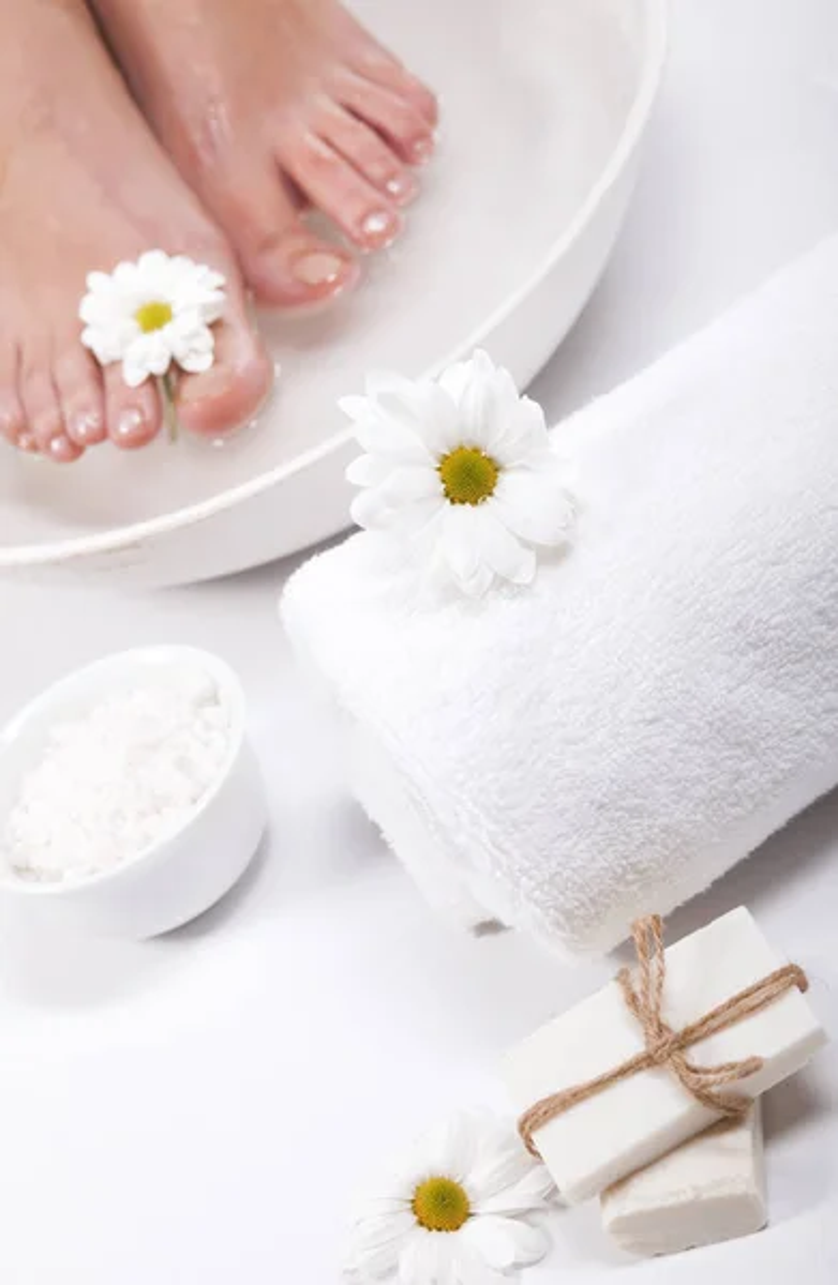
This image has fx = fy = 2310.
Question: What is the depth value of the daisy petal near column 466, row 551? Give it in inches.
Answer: 22.4 in

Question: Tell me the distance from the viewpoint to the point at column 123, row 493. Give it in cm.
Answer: 77.1 cm

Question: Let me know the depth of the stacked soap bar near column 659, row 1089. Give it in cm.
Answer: 53.7 cm

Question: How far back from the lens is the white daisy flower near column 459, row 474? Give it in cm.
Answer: 58.1 cm

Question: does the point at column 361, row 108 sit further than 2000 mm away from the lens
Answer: No

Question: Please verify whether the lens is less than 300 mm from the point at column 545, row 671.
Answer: No

